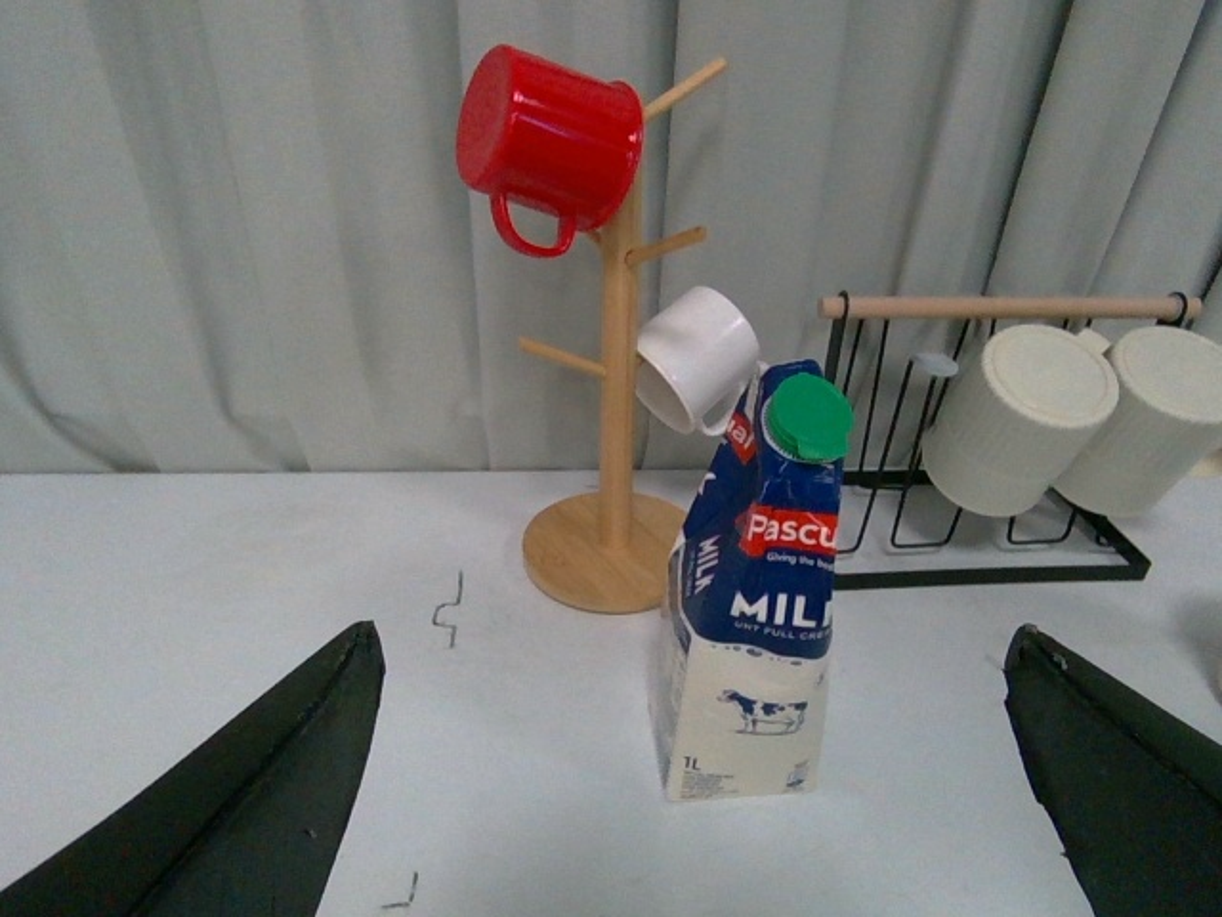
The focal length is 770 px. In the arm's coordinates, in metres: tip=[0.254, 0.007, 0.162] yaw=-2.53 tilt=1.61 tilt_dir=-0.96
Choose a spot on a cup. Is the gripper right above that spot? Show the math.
Cup: pixel (548, 134)
Spot straight below the gripper: below the image
Offset right in the image: about -0.036 m
Offset up in the image: about 0.292 m
Image right, in the arm's axes = (cos(yaw), sin(yaw)) = (cos(-2.53), sin(-2.53)) = (-0.819, -0.574)
Image up, in the arm's axes = (-sin(yaw), cos(yaw)) = (0.574, -0.819)
Move = offset right * image right + offset up * image up = -0.036 * (-0.819, -0.574) + 0.292 * (0.574, -0.819) = (0.197, -0.218) m
New position = tip + move = (0.254, 0.007) + (0.197, -0.218) = (0.451, -0.211) m
Distance to move = sqrt(0.197^2 + (-0.218)^2) = 0.294 m
Lined up (within 0.02 m)? 0.294 >= 0.02, so no
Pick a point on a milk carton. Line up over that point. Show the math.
Milk carton: pixel (739, 667)
Spot straight below the gripper: below the image
Offset right in the image: about 0.051 m
Offset up in the image: about 0.156 m
Image right, in the arm's axes = (cos(yaw), sin(yaw)) = (cos(-2.53), sin(-2.53)) = (-0.819, -0.574)
Image up, in the arm's axes = (-sin(yaw), cos(yaw)) = (0.574, -0.819)
Move = offset right * image right + offset up * image up = 0.051 * (-0.819, -0.574) + 0.156 * (0.574, -0.819) = (0.048, -0.157) m
New position = tip + move = (0.254, 0.007) + (0.048, -0.157) = (0.302, -0.150) m
Distance to move = sqrt(0.048^2 + (-0.157)^2) = 0.164 m
Lined up before the move (within 0.02 m)? 0.164 >= 0.02, so no
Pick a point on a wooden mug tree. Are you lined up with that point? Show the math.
Wooden mug tree: pixel (596, 549)
Spot straight below the gripper: below the image
Offset right in the image: about -0.007 m
Offset up in the image: about 0.356 m
Image right, in the arm's axes = (cos(yaw), sin(yaw)) = (cos(-2.53), sin(-2.53)) = (-0.819, -0.574)
Image up, in the arm's axes = (-sin(yaw), cos(yaw)) = (0.574, -0.819)
Move = offset right * image right + offset up * image up = -0.007 * (-0.819, -0.574) + 0.356 * (0.574, -0.819) = (0.210, -0.288) m
New position = tip + move = (0.254, 0.007) + (0.210, -0.288) = (0.464, -0.281) m
Distance to move = sqrt(0.210^2 + (-0.288)^2) = 0.356 m
Lined up (within 0.02 m)? 0.356 >= 0.02, so no
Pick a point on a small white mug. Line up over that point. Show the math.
Small white mug: pixel (1165, 428)
Spot straight below the gripper: below the image
Offset right in the image: about 0.309 m
Offset up in the image: about 0.303 m
Image right, in the arm's axes = (cos(yaw), sin(yaw)) = (cos(-2.53), sin(-2.53)) = (-0.819, -0.574)
Image up, in the arm's axes = (-sin(yaw), cos(yaw)) = (0.574, -0.819)
Move = offset right * image right + offset up * image up = 0.309 * (-0.819, -0.574) + 0.303 * (0.574, -0.819) = (-0.079, -0.426) m
New position = tip + move = (0.254, 0.007) + (-0.079, -0.426) = (0.175, -0.419) m
Distance to move = sqrt((-0.079)^2 + (-0.426)^2) = 0.433 m
Lined up before the move (within 0.02 m)? 0.433 >= 0.02, so no
